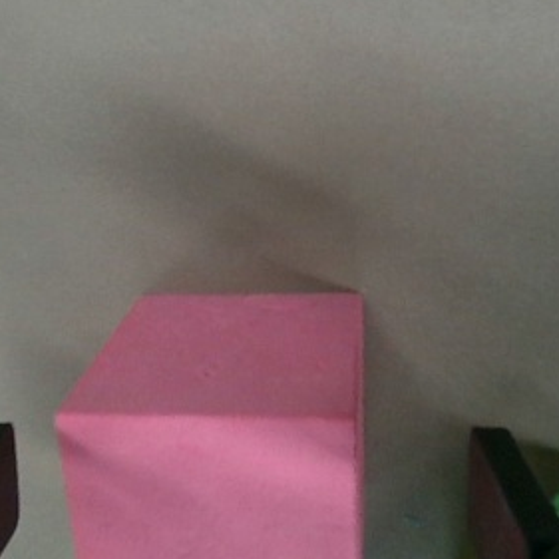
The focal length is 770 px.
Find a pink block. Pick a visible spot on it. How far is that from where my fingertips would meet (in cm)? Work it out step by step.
Where the fingertips would meet: pixel (242, 477), depth ≈ 16.4 cm
Pink block: pixel (211, 430), depth ≈ 14.2 cm
Forward = object depth - fingertip depth = 14.2 - 16.4 = -2.2 cm
Right of the fingertips ≈ -0.4 cm
Down from the fingertips ≈ -1.7 cm
Straight-line distance = sqrt(forward^2 + right^2 + down^2) = sqrt((-2.2)^2 + (-0.4)^2 + (-1.7)^2) = 2.8 cm
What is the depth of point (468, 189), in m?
0.191
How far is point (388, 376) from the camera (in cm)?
20.7
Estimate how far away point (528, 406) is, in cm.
20.6
